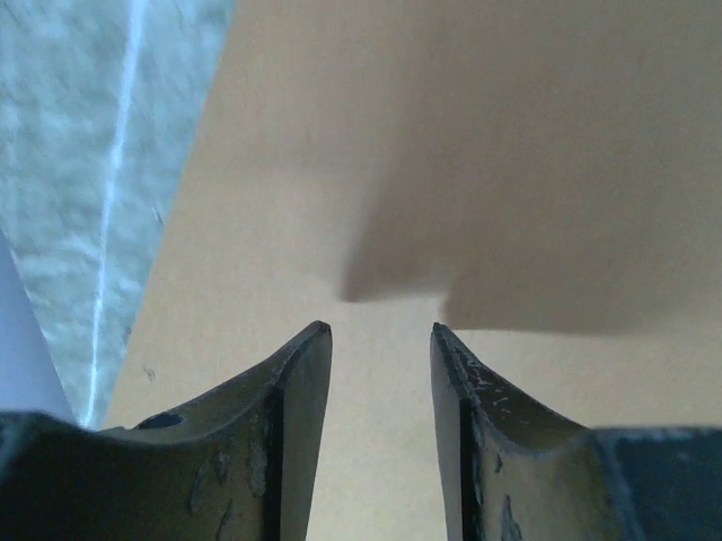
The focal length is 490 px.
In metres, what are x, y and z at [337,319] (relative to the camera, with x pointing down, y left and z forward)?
(0.017, 0.008, 0.173)

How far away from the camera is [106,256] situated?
194mm

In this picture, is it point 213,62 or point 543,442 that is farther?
point 213,62

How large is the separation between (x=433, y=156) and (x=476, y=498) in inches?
3.71

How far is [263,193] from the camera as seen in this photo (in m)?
0.159

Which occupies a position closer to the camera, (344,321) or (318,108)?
(318,108)

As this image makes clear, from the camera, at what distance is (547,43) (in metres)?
0.114

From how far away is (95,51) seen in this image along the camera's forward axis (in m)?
0.154

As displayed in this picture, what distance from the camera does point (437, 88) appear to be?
12.7cm

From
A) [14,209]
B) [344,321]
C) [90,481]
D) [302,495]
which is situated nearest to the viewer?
[90,481]

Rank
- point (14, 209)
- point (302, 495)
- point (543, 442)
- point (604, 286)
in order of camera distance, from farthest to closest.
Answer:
1. point (14, 209)
2. point (604, 286)
3. point (302, 495)
4. point (543, 442)

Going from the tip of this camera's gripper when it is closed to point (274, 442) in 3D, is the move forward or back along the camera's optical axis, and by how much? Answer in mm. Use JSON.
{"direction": "back", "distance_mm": 65}

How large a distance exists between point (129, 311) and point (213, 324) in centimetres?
3.9

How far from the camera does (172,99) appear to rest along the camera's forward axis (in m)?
0.154

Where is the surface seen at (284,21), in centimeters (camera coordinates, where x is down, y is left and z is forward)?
(-6.7, 2.0, 13.2)

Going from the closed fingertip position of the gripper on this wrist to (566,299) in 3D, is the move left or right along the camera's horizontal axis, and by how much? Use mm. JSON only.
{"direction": "right", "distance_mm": 56}

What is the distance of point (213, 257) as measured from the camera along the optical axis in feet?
0.582

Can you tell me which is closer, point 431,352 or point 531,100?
point 531,100

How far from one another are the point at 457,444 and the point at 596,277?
0.078 meters

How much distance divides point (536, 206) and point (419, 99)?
0.044m

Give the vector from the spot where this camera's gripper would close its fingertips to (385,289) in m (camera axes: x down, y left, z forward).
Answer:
(-0.012, -0.002, 0.011)

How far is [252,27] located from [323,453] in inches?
6.41

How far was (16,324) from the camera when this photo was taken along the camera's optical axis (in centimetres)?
23.2

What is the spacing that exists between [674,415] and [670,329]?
0.033m

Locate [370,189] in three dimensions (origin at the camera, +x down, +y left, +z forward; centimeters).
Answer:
(-2.4, -0.3, 14.6)

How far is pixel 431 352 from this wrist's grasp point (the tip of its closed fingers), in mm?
18

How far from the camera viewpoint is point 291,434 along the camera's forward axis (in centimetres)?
9.6
